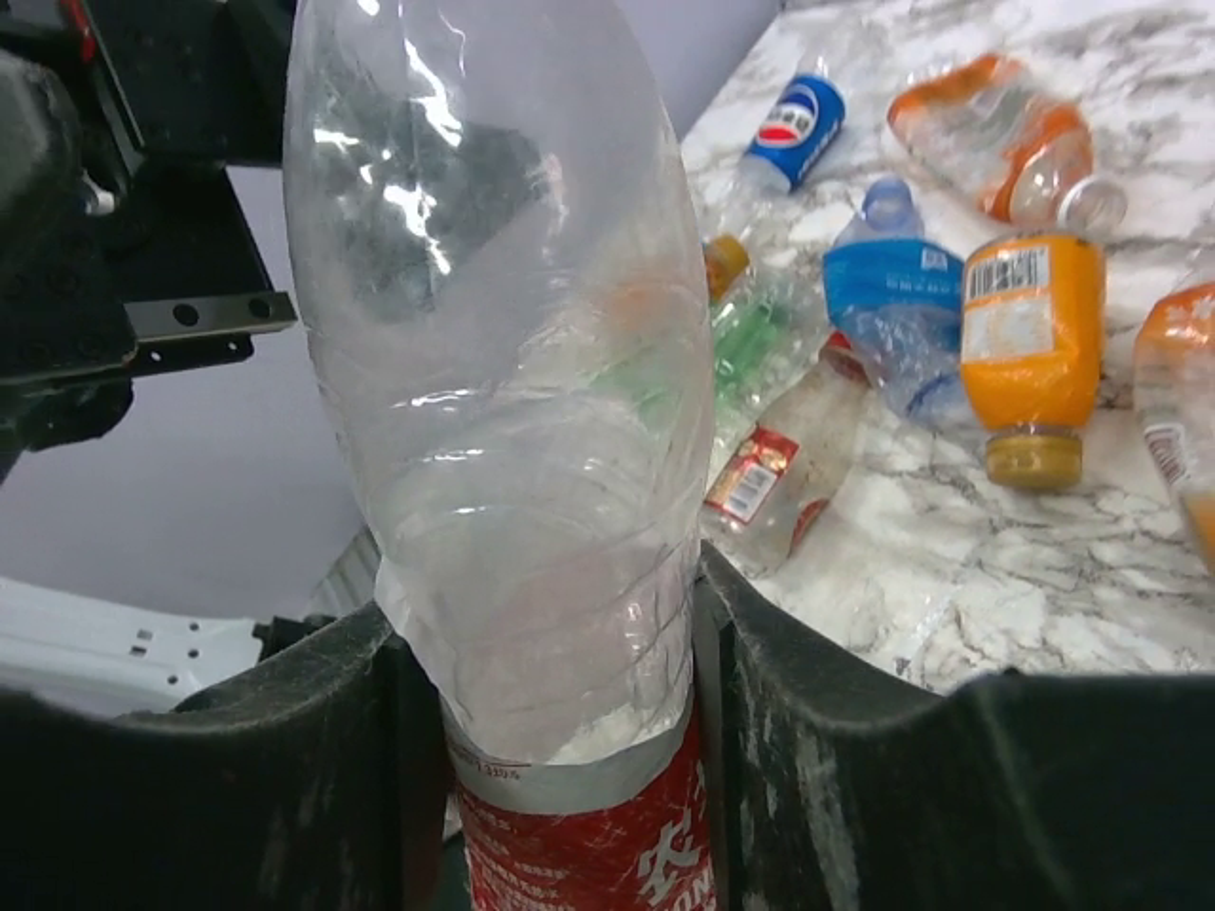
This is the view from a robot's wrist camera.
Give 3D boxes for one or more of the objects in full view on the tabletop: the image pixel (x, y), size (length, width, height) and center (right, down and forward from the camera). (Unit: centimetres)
orange plastic bottle: [1033, 340]; [10.5, 5.4, 7.7]; [20.6, -3.7, 35.0] cm

